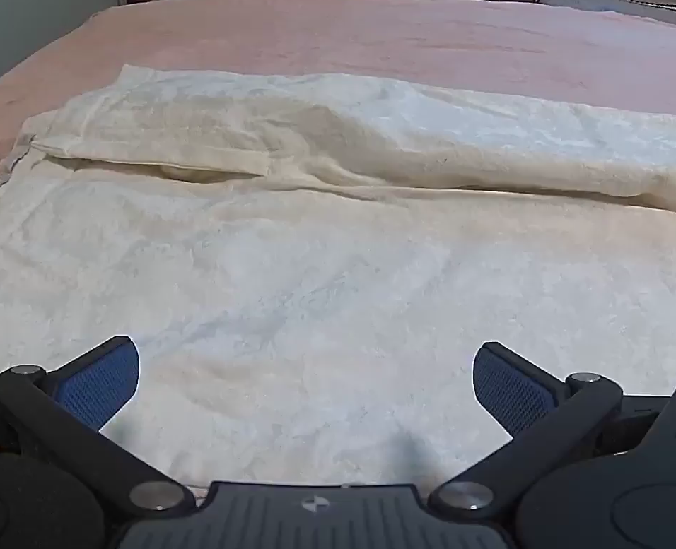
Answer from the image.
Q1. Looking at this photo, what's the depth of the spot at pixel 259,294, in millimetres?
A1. 257

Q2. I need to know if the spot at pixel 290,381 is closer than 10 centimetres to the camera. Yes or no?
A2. No.

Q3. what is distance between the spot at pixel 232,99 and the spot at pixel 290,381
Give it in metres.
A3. 0.21

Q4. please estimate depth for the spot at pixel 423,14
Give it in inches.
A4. 25

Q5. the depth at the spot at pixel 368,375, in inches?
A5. 9

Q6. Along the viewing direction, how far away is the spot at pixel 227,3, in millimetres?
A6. 669

